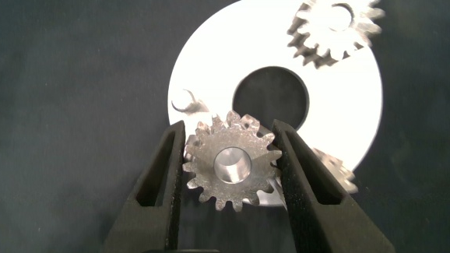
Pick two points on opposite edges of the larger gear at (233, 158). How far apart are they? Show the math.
True size ≈ 3.6 cm
Endpoints: (215, 197), (253, 118)
Apparent size = √((253 - 215)² + (197 - 118)²) = 88 px
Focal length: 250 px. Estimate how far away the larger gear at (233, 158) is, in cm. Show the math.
Distance = focal length · true size / apparent size = 250 · 3.6 / 88 = 10.2 cm
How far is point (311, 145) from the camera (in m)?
0.170
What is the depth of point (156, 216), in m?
0.072
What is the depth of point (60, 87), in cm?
19.4
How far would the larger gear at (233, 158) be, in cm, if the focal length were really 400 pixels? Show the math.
Distance = focal length · true size / apparent size = 400 · 3.6 / 88 = 16.4 cm
